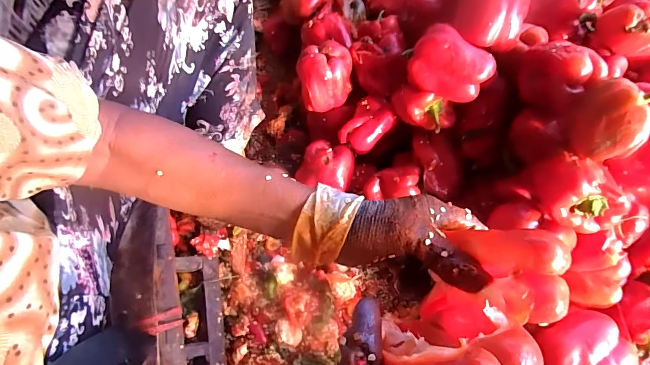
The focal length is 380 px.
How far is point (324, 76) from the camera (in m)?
0.60
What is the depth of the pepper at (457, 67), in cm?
52.2
